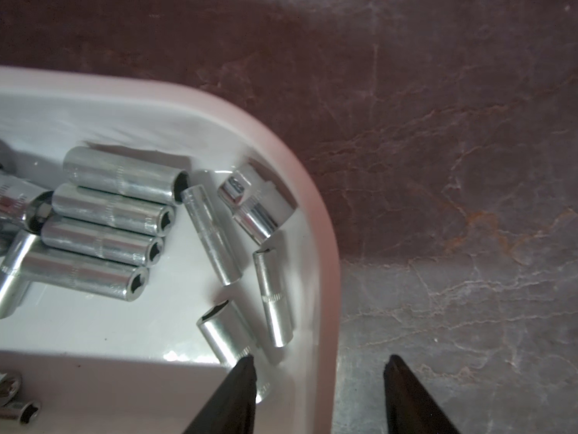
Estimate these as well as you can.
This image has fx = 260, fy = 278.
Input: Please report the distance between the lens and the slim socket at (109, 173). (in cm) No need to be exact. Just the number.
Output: 12
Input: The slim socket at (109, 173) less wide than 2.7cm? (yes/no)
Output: yes
